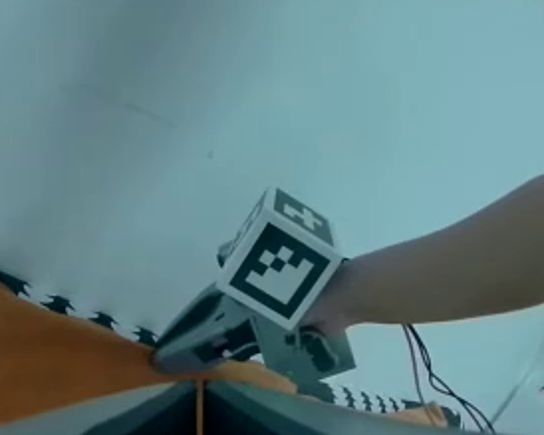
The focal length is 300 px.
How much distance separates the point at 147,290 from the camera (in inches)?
15.77

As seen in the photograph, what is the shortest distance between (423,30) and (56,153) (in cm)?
65.2

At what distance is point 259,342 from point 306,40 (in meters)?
0.414

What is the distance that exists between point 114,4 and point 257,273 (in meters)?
0.372

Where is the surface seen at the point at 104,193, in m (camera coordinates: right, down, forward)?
(-0.216, -0.033, 0.348)

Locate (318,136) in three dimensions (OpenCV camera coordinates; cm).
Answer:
(7.3, -12.4, 46.4)

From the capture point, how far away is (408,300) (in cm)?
22.2

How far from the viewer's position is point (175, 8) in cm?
33.6

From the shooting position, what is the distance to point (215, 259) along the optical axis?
0.435 m

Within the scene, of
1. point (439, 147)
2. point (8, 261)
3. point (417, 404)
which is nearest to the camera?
point (8, 261)

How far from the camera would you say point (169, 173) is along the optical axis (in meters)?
0.381

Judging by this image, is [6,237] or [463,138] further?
[463,138]

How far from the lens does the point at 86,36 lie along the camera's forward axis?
29.6cm

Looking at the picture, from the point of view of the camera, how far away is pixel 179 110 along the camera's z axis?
369 mm

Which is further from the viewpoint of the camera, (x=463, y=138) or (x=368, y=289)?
(x=463, y=138)

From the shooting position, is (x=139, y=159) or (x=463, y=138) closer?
(x=139, y=159)

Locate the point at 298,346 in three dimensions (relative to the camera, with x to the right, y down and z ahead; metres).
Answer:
(0.026, 0.109, 0.247)

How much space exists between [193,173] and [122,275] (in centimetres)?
17.7

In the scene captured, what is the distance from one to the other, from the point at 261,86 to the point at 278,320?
324 mm

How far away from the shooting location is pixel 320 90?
44.9 centimetres

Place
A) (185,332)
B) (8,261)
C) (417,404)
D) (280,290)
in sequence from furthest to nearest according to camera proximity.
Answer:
(417,404)
(8,261)
(185,332)
(280,290)

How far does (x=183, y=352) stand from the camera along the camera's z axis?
9.79 inches

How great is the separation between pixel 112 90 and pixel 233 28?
7.26 inches
